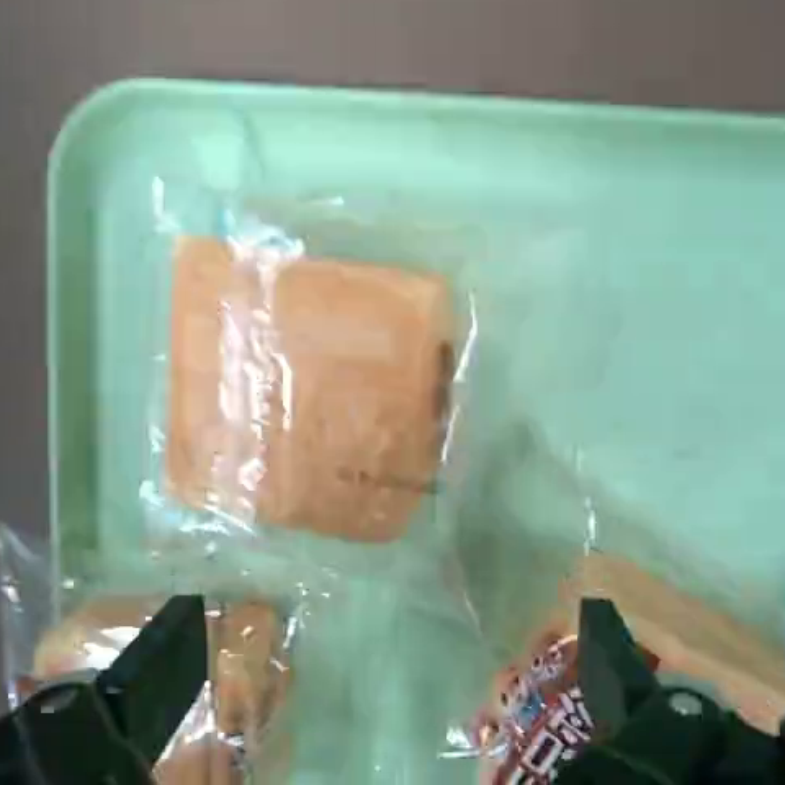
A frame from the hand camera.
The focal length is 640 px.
(1) How should I move — left/right, up/down — so the gripper aims at the bread pack at pixel (313, 363)? Reply in plain English.
Solution: Jog 0.026m left and 0.057m up.
(2) Lateral offset, tool tip to the tray at pixel (730, 326)? Reply in plain English.
Solution: 0.097m right to line up with the tray at pixel (730, 326).
(3) Tell me whether the jaws would still fall short of the bread pack at pixel (313, 363) once pushed 0.05m along their axis.
Solution: No.
